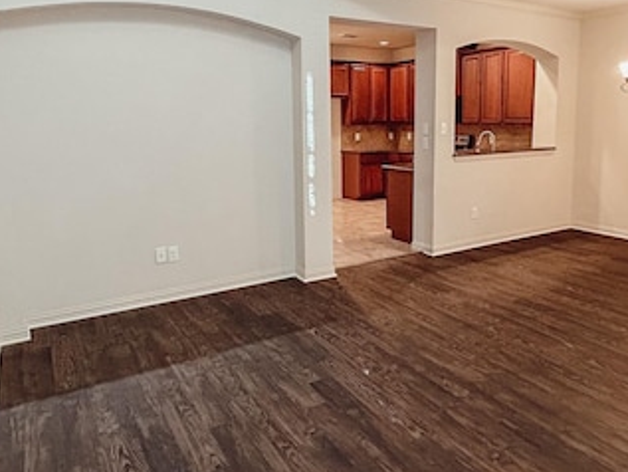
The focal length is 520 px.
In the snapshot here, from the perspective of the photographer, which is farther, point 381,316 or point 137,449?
point 381,316

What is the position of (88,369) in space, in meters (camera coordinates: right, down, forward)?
(-1.29, 0.76, 3.24)

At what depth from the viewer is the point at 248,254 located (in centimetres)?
457

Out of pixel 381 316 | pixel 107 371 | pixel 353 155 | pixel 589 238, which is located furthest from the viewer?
pixel 353 155

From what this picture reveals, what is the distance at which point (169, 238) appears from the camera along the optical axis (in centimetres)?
420

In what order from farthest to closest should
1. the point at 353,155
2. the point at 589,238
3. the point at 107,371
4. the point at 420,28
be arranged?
1. the point at 353,155
2. the point at 589,238
3. the point at 420,28
4. the point at 107,371

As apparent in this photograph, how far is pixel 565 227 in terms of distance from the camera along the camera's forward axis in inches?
249

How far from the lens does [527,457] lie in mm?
2248

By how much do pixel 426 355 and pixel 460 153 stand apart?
2.90 meters

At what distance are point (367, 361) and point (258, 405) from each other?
0.72m

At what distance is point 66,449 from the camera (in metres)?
2.52

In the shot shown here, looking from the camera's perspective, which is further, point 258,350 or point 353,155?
point 353,155

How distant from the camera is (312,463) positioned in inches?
90.8

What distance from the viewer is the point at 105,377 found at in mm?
3133

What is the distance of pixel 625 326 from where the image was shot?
3459mm

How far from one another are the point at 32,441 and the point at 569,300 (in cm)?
360

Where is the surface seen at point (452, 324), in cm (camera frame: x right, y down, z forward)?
(100, 60, 361)

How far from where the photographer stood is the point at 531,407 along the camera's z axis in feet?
8.53

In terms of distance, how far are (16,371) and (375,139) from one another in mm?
6995

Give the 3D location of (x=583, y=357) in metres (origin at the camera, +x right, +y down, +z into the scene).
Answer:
(1.65, 0.73, 3.06)

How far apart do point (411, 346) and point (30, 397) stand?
2.14 meters

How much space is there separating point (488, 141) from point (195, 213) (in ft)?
15.0

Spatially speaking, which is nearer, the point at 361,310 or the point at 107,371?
the point at 107,371
